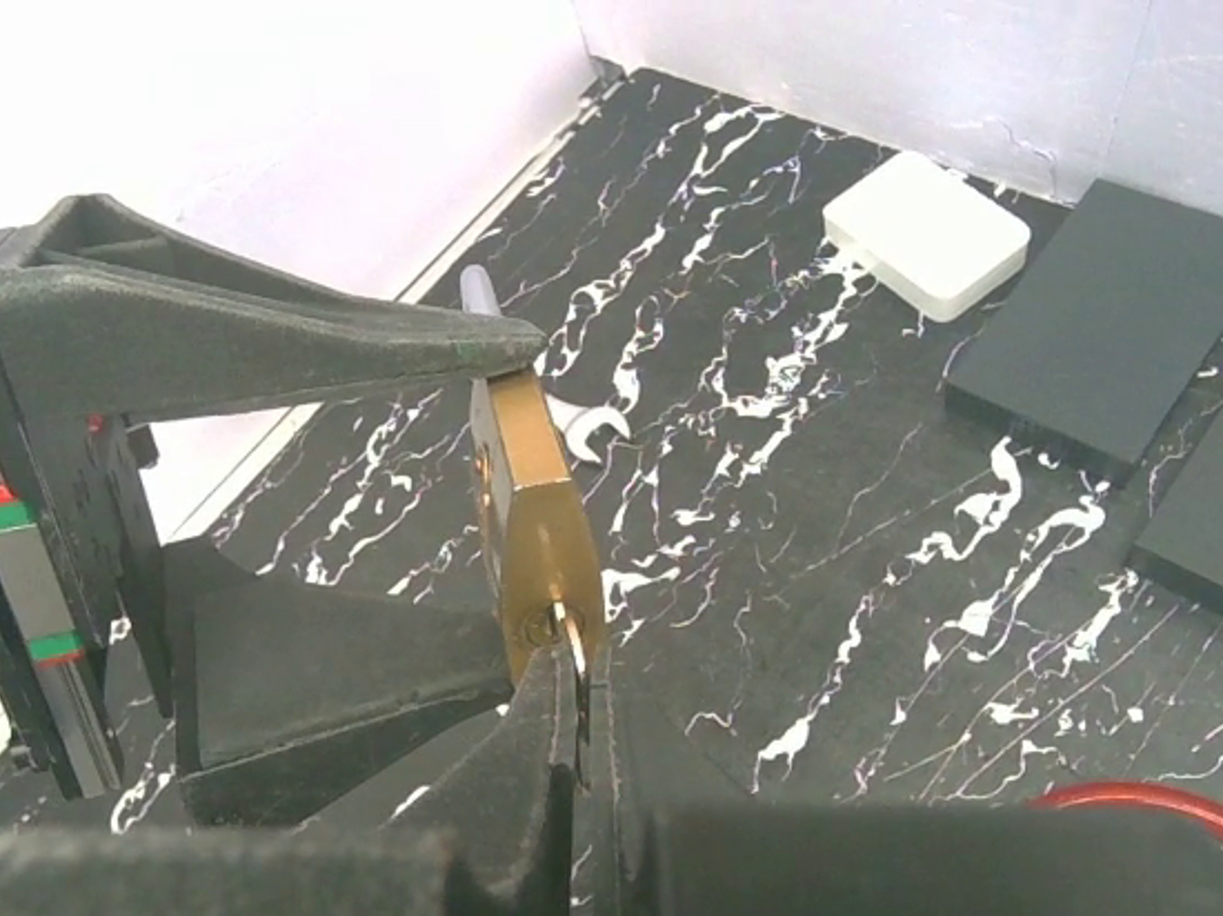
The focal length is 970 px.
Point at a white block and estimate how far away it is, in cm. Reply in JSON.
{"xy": [928, 234], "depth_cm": 55.6}
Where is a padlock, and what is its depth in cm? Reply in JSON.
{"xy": [532, 499], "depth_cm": 14.7}
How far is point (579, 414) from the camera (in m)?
0.583
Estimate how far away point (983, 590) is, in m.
0.475
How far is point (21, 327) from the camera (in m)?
0.131
